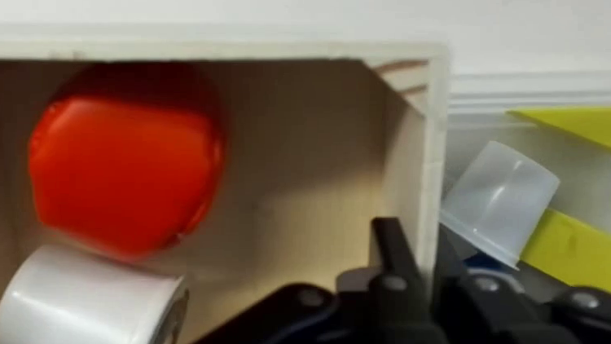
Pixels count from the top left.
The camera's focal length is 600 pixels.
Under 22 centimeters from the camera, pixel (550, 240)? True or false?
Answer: False.
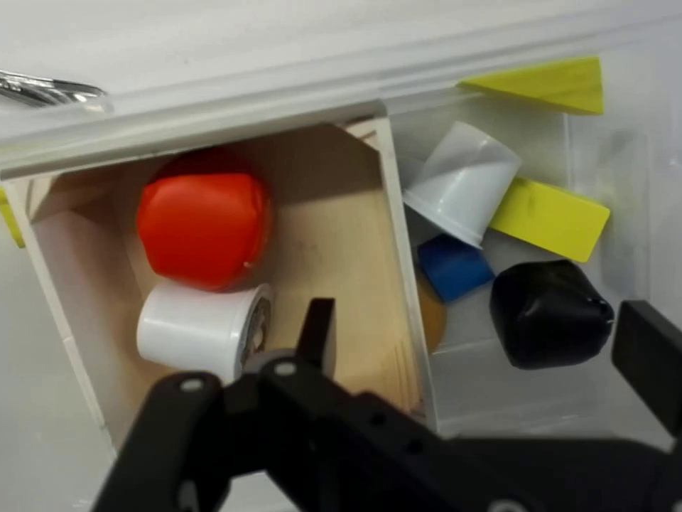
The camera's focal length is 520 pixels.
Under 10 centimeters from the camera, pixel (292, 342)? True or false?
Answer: False.
